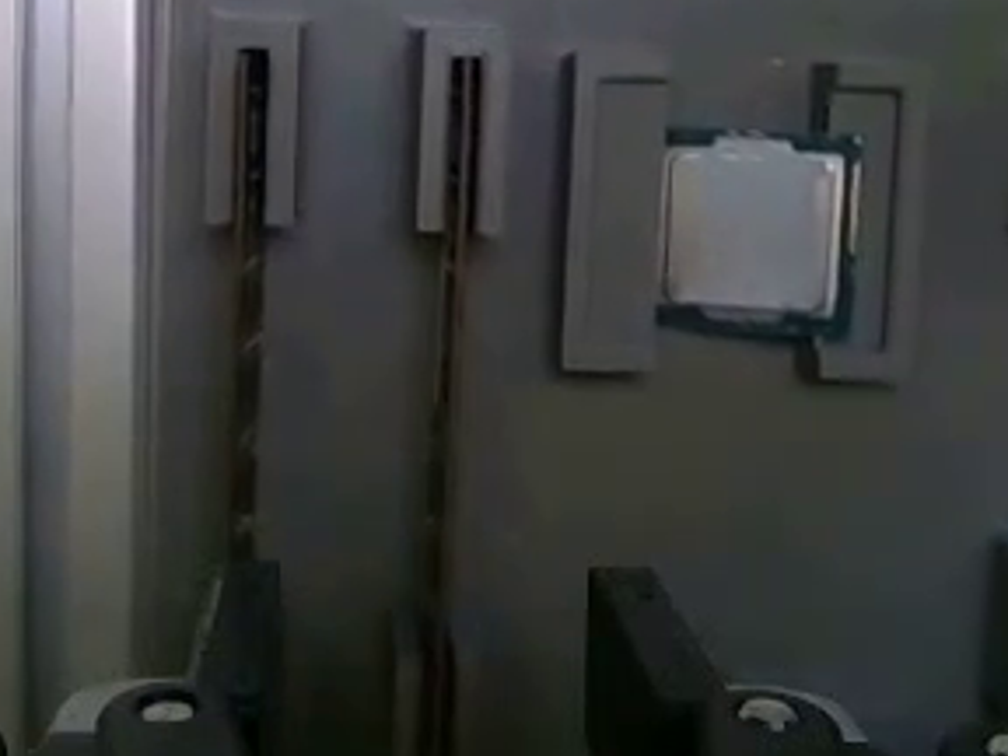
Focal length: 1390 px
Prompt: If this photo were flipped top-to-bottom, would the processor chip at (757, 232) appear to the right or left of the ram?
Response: right

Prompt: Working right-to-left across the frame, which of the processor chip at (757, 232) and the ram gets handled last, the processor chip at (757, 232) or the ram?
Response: the ram

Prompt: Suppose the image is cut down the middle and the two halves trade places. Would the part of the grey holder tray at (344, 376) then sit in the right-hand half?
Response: yes

